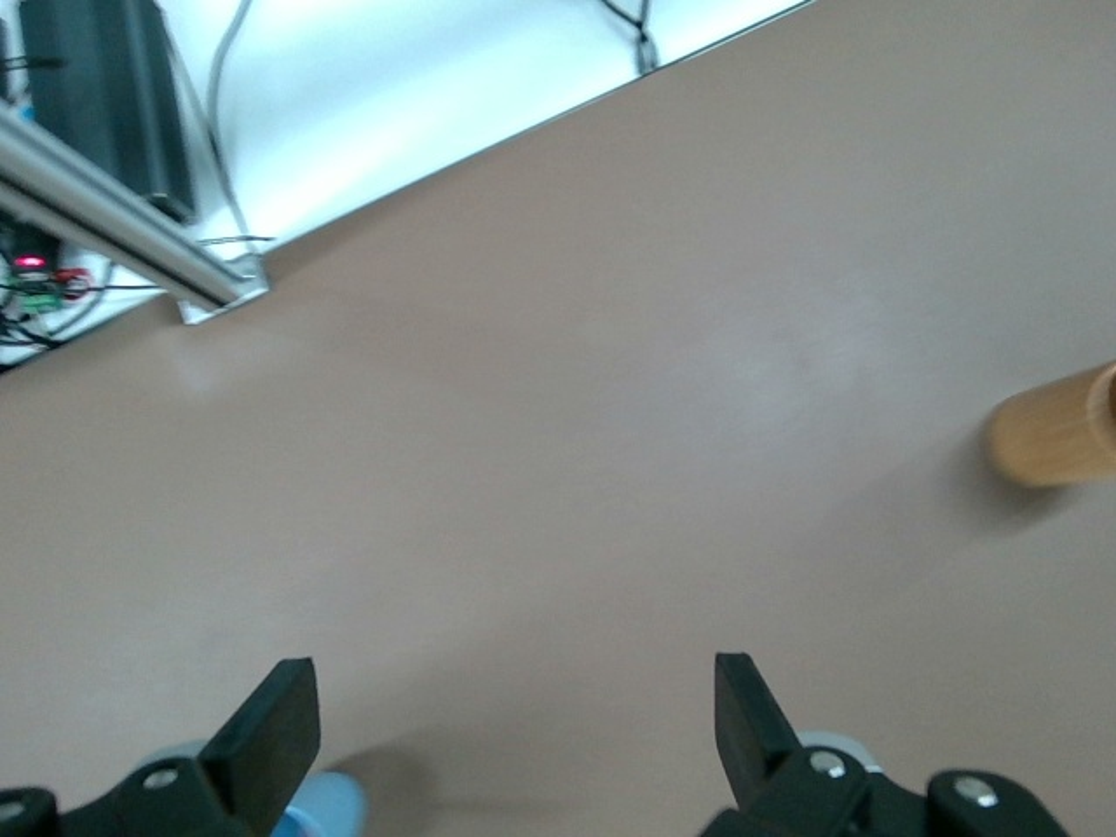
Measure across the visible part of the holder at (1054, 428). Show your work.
Actual size ≈ 7.8 cm
Opposite edges: (1046, 385), (1062, 484)
Size in the image = √((1062 − 1046)² + (484 − 385)²) = 100 px
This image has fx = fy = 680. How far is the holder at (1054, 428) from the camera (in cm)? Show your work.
Distance from the camera = focal length × actual size ÷ size in the image = 680 × 7.8 ÷ 100 = 53.0 cm
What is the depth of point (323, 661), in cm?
56.8
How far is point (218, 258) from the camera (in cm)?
58.8
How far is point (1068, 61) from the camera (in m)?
0.595
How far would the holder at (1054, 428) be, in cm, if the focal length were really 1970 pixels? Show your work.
Distance from the camera = focal length × actual size ÷ size in the image = 1970 × 7.8 ÷ 100 = 153.7 cm
